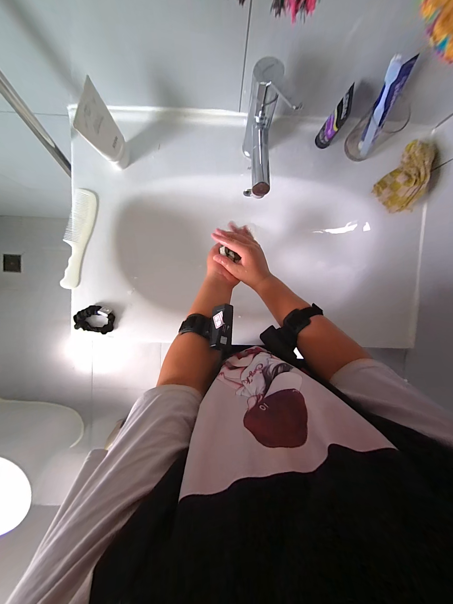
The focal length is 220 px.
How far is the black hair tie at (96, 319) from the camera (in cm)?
47.7
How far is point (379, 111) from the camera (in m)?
0.39
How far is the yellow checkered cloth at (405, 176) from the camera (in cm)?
46.6
